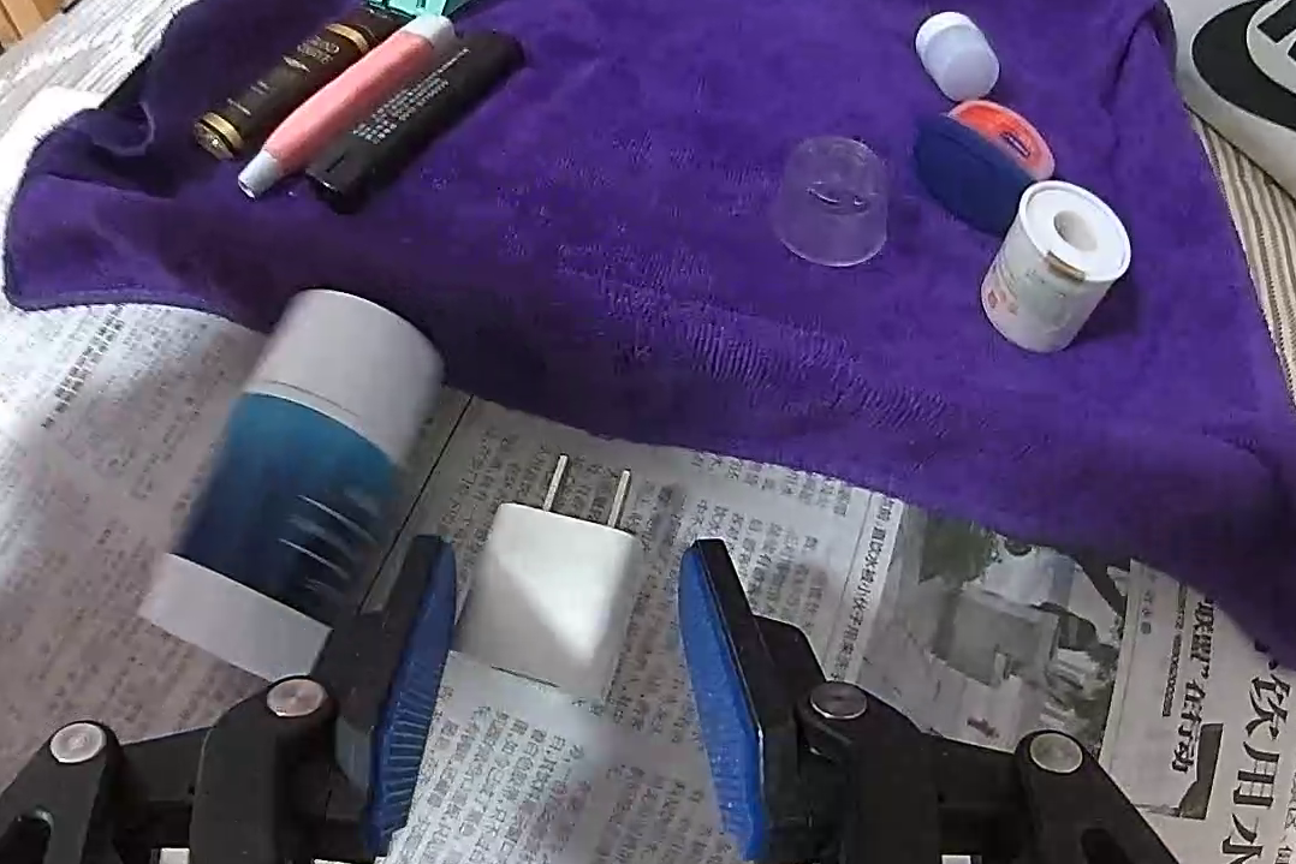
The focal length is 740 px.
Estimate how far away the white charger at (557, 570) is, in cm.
12.3
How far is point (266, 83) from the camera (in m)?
0.221
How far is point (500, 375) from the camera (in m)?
0.154
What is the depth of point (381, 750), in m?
0.071
